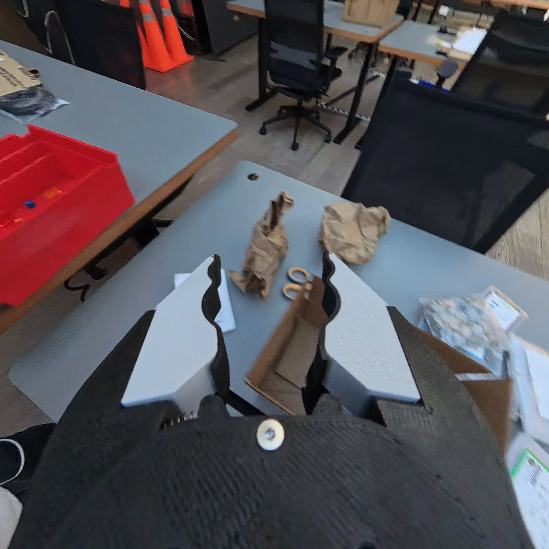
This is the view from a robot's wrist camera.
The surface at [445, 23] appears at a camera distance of 4.2 m.
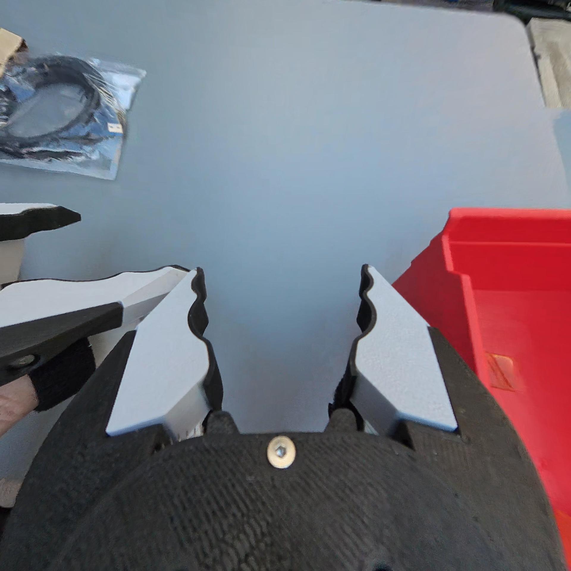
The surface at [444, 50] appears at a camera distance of 0.3 m.
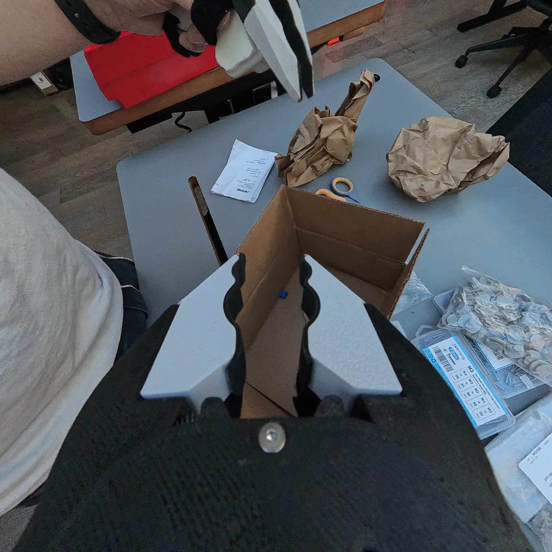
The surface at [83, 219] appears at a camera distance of 1.6 m.
